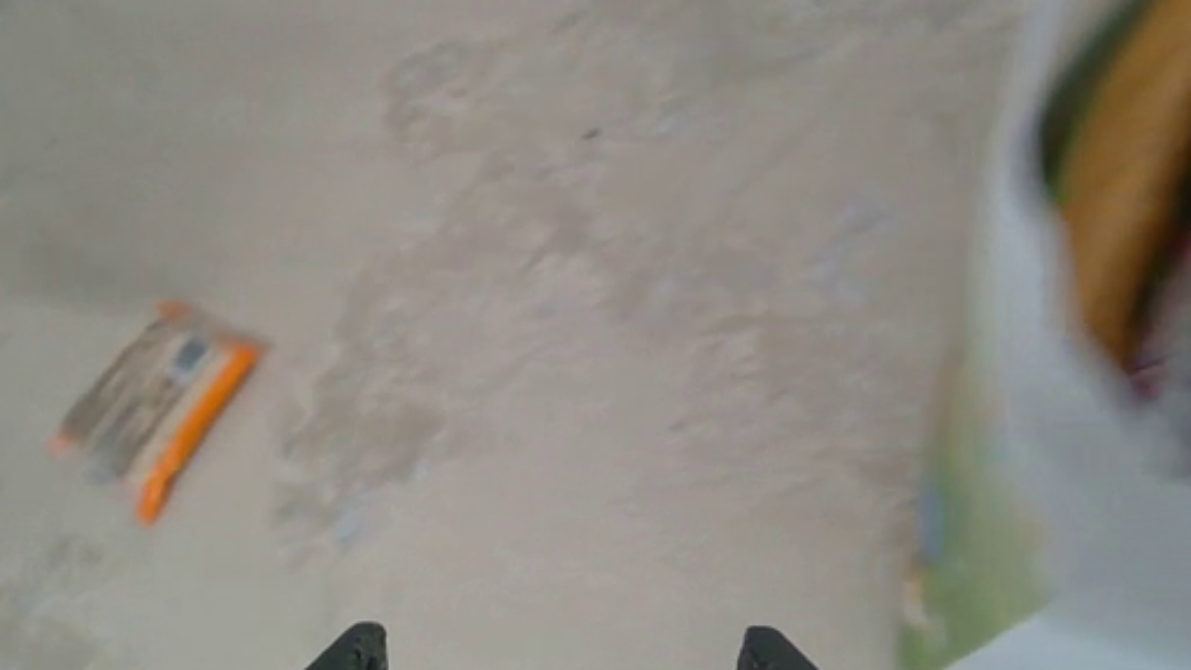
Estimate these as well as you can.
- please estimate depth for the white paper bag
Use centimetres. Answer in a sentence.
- It's about 14.8 cm away.
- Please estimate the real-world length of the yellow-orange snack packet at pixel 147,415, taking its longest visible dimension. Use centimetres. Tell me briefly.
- Roughly 9.7 cm.
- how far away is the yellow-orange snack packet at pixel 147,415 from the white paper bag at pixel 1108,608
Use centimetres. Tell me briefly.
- Straight line: 43.6 cm.
